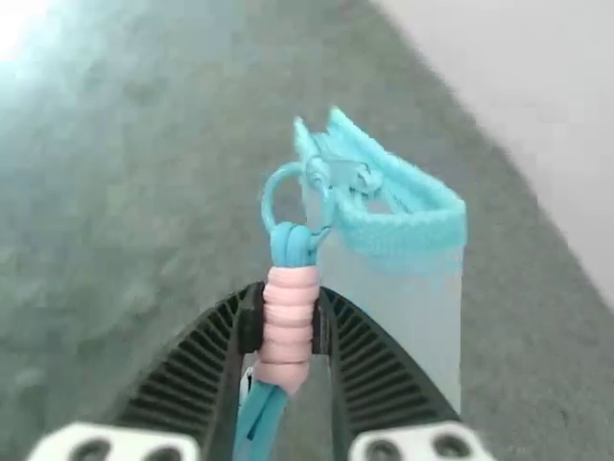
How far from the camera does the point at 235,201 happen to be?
11.95 inches

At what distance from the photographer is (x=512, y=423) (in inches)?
12.90

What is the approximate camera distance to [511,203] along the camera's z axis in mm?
388

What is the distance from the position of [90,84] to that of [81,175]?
6.8cm

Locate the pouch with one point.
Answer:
[392,279]

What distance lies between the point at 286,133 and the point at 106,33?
0.145 meters

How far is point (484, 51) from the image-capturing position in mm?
372

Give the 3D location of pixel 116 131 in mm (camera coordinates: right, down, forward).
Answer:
(-133, -67, 292)

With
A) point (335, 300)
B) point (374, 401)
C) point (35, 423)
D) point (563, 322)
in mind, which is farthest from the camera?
point (563, 322)

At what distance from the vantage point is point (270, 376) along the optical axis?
11.8 centimetres

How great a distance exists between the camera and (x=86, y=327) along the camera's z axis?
25.8 centimetres

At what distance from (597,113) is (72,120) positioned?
0.383m

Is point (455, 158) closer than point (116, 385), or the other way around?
point (116, 385)

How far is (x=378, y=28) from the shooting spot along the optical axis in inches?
15.75

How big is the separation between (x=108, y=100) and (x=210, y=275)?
0.139 meters

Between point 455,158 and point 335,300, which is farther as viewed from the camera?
point 455,158

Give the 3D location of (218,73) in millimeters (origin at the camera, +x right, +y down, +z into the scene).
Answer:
(-74, -120, 330)

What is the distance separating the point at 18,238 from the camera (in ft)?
0.850
